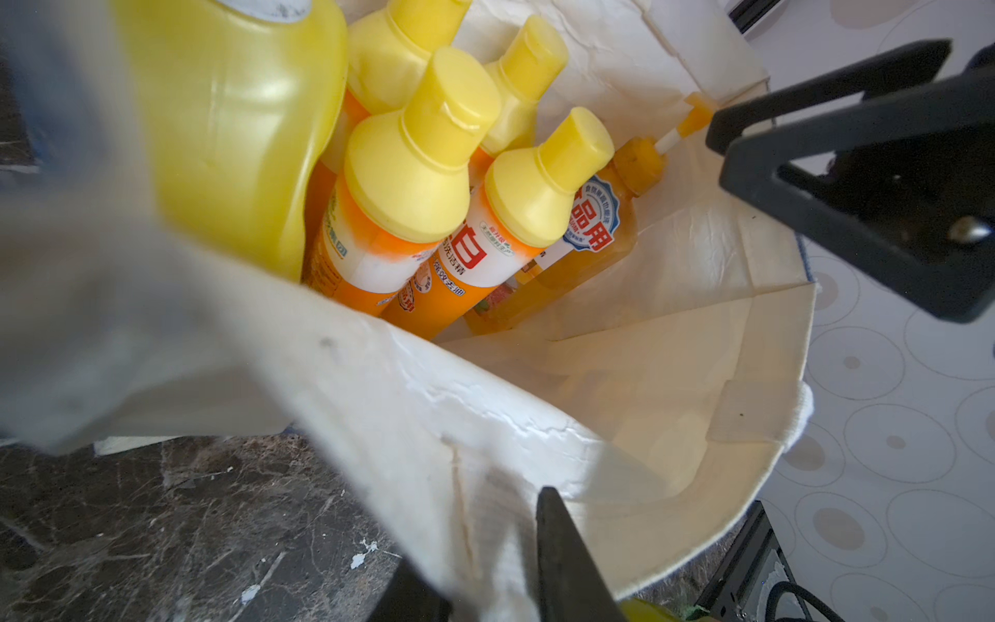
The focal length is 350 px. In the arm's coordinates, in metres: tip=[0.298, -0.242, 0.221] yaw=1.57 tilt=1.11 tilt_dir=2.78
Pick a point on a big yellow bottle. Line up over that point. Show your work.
Big yellow bottle: at (399, 201)
Where the gripper would land: (317, 520)
Offset right in the picture ≈ -0.037 m, ignoring height (the point only appears right of the landing spot because of the viewpoint)
Offset up in the picture ≈ 0.093 m
Picture right, in the arm's axes = (cos(yaw), sin(yaw)) = (cos(1.57), sin(1.57)) = (0.001, 1.000)
Picture up, in the arm's axes = (-sin(yaw), cos(yaw)) = (-1.000, 0.001)
Move = offset right * picture right + offset up * picture up = -0.037 * (0.001, 1.000) + 0.093 * (-1.000, 0.001) = (-0.093, -0.037) m
Goal = tip + move = (0.298, -0.242) + (-0.093, -0.037) = (0.205, -0.279) m
Length of the move = sqrt((-0.093)^2 + (-0.037)^2) = 0.100 m
Lined up before moving (within 0.02 m)? 0.100 >= 0.02, so no
